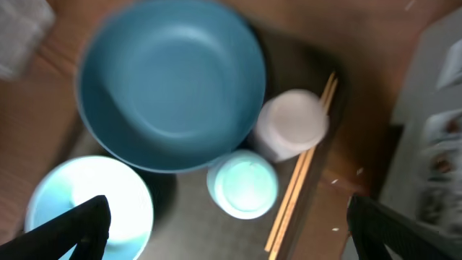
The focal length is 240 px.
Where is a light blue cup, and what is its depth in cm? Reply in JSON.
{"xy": [242, 183], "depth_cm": 20.9}
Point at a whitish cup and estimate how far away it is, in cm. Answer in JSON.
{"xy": [293, 123], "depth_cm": 21.9}
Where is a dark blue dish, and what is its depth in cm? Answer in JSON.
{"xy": [170, 86], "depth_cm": 30.1}
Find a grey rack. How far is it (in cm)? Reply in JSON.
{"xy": [440, 130], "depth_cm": 24.5}
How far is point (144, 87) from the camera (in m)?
0.297
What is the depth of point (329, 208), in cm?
29.6
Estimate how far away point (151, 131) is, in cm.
29.1
